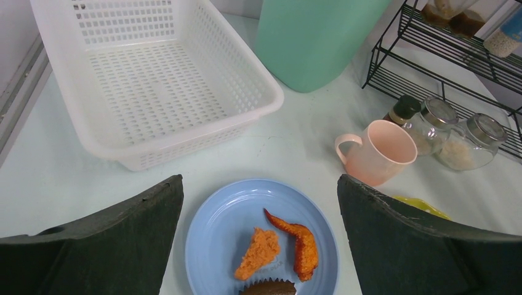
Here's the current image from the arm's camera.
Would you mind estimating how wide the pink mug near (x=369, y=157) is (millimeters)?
Around 116 mm across.

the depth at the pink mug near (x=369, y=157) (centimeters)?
Depth: 41.0 cm.

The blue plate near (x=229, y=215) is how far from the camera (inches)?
The blue plate near (x=229, y=215) sits about 14.4 in away.

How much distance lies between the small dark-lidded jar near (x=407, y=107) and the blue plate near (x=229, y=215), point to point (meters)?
0.356 m

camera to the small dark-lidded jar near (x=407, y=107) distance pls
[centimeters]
It's roughly 46.3 cm from the lens.

